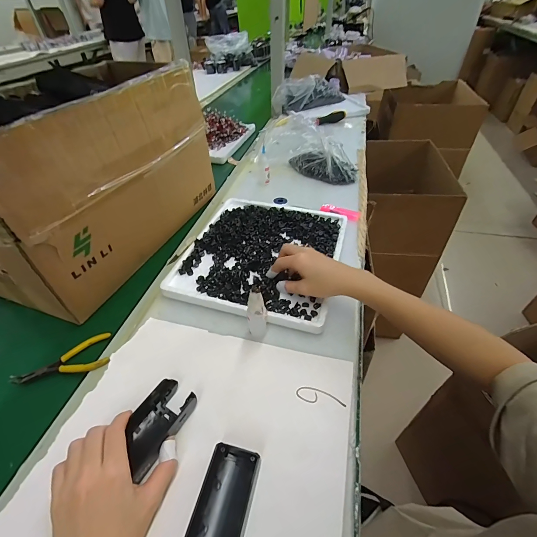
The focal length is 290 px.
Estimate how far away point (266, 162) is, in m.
0.688
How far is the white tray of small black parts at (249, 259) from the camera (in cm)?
50.9
